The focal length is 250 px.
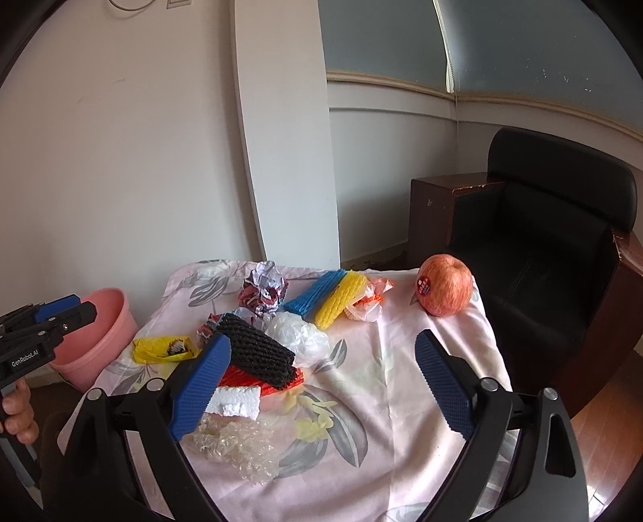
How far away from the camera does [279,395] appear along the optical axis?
9.14 inches

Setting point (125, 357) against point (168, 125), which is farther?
point (168, 125)

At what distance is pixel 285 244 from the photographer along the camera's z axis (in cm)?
82.0

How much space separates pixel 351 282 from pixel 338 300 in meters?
0.026

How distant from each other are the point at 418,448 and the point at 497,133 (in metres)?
1.329

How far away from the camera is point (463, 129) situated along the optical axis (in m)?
1.195

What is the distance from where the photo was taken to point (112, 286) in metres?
0.666

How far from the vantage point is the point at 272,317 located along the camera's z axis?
0.858 ft

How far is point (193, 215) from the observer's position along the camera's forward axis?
0.735 meters

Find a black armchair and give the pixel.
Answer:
(562, 224)

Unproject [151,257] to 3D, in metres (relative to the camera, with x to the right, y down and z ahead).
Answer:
(-0.600, -0.024, 0.716)

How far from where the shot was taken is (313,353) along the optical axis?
0.793ft

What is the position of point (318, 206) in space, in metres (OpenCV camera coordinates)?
(-0.017, -0.191, 0.813)

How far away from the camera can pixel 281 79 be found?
56.9 centimetres

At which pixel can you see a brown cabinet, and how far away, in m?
(434, 209), 0.743 m

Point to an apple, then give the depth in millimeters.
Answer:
[444,284], 281 millimeters

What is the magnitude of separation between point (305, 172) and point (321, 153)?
84 mm

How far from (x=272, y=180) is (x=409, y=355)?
0.622 meters

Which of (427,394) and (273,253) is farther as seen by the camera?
(273,253)

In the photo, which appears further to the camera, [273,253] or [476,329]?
[273,253]

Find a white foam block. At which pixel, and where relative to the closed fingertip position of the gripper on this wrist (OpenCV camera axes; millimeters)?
(234, 401), offset (-80, 87, 58)
